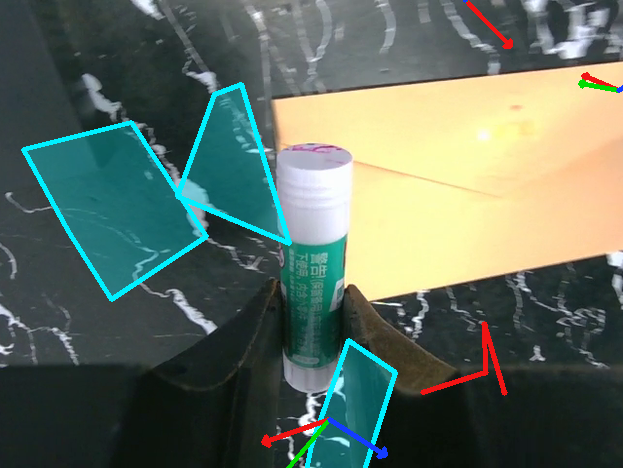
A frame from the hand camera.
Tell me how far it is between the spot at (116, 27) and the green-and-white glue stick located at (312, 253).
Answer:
roughly 0.12 m
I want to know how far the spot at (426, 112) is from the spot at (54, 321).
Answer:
roughly 0.20 m
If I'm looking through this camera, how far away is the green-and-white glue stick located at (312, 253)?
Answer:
roughly 0.11 m
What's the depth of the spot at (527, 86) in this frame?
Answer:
roughly 0.19 m
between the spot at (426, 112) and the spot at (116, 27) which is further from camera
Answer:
the spot at (426, 112)
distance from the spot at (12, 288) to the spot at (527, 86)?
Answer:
roughly 0.25 m
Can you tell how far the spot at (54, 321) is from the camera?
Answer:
roughly 0.20 m
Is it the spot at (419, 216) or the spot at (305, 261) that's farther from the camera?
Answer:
the spot at (419, 216)
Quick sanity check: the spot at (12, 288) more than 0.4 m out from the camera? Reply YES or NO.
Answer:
NO
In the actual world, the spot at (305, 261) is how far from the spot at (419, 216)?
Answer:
roughly 0.12 m
